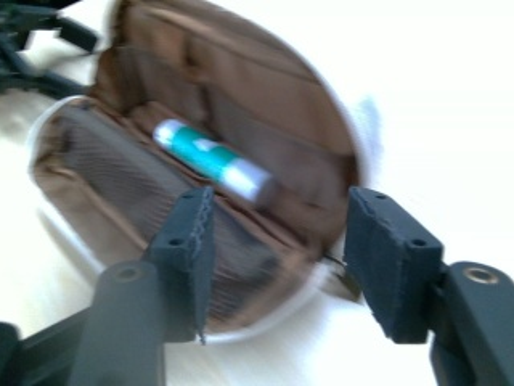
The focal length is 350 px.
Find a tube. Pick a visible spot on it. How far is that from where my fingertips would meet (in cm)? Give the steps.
Where the fingertips would meet: at (277, 213), depth ≈ 11.2 cm
Tube: at (220, 163), depth ≈ 21.7 cm
Ahead = object depth - fingertip depth = 21.7 - 11.2 = 10.5 cm
Right of the fingertips ≈ -2.7 cm
Down from the fingertips ≈ -2.5 cm
Distance = sqrt(ahead^2 + right^2 + down^2) = sqrt(10.5^2 + (-2.7)^2 + (-2.5)^2) = 11.1 cm
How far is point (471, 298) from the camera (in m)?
0.061
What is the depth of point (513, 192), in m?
0.221
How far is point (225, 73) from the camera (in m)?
0.196
